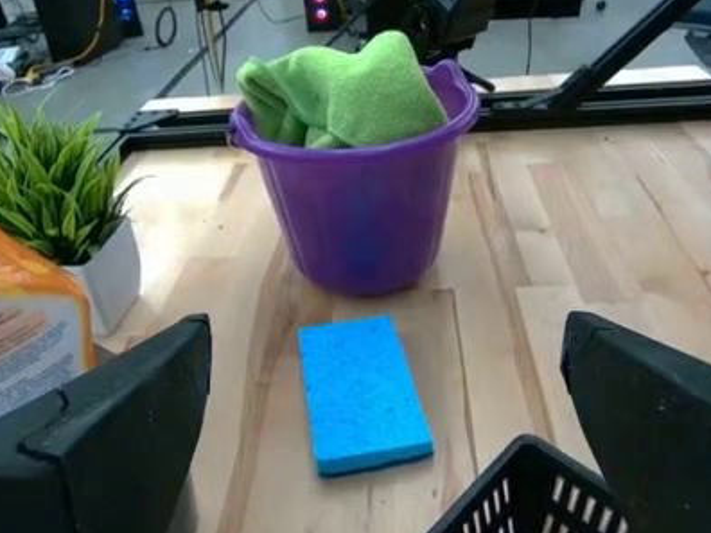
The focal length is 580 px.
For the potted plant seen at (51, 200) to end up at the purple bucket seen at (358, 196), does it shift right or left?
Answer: right
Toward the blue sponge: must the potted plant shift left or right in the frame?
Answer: right
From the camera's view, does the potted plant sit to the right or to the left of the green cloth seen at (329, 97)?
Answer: left
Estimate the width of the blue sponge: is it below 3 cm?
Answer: no
